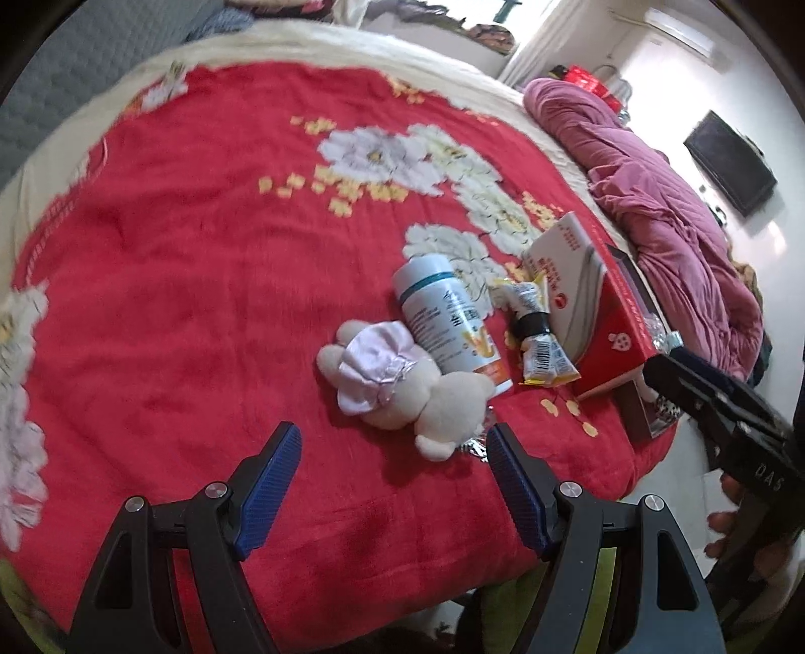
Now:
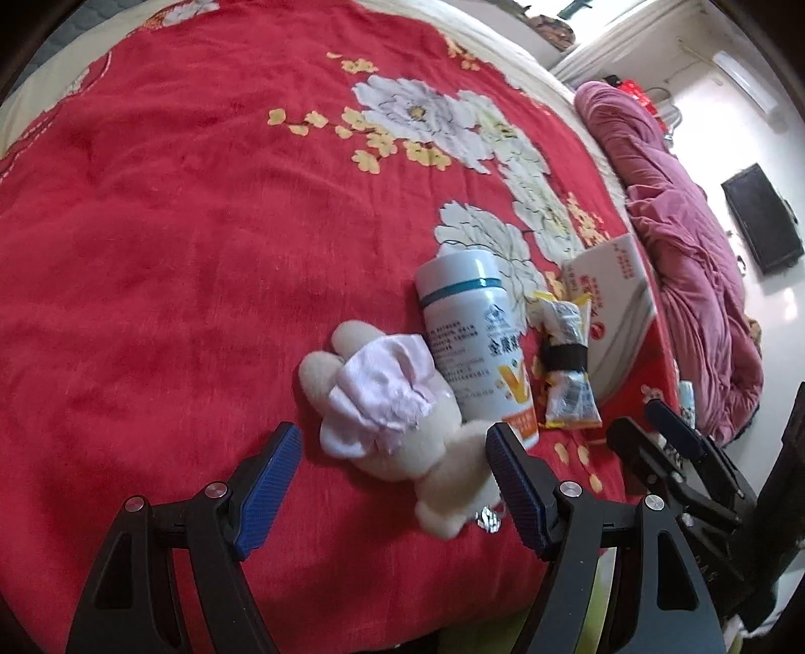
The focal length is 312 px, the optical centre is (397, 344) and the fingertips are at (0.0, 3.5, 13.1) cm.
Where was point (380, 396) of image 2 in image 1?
[375, 362]
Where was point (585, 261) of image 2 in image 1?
[539, 246]
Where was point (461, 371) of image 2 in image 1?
[435, 342]
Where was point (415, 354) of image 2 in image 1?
[396, 333]
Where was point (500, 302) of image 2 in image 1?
[455, 287]
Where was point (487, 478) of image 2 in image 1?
[468, 411]
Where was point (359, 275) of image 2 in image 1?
[350, 290]
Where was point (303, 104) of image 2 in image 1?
[283, 170]
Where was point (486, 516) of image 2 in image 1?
[477, 447]
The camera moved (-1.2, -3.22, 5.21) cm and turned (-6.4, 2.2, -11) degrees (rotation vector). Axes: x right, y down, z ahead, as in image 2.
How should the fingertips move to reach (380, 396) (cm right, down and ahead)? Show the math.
In image 1: (375, 362)
Lens distortion: small
Without the rotation = (375, 362) rotated by (6.4, -2.2, 11) degrees = (363, 322)
Disparity in y = 322 − 396 = -74 px
Pixels from centre = 322 − 344 = -22 px
Depth = (focal length × move down − pixels from centre × move ahead) ÷ disparity = (312 × (-3.22) − (-22) × 5.21) ÷ (-74) = (-1004.64 − (-114.62)) ÷ (-74) = -890.02 ÷ (-74) = 12.0 cm
Right of the camera = (x − centre x) × depth ÷ focal length = (380 − 397) × 12.0 ÷ 312 = -0.7 cm
Down from the camera = (y − centre y) × depth ÷ focal length = (396 − 344) × 12.0 ÷ 312 = 2.0 cm
Offset = (right, down, depth) − fingertips = (-0.7, 2.0, 12.0) − (0.0, 3.5, 13.1) = (-0.7, -1.5, -1.1) cm
Would closing now pinch that exact spot? maybe
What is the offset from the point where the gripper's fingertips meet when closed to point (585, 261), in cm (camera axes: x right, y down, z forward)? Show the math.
In image 1: (539, 246)
Lens distortion: too large to triangulate
Estimated depth ≈ 25.0 cm
Right of the camera ≈ 17.9 cm
Down from the camera ≈ -7.9 cm
Offset = (right, down, depth) − fingertips = (17.9, -7.9, 25.0) − (0.0, 3.5, 13.1) = (17.9, -11.4, 11.9) cm
Would closing now pinch that exact spot? no
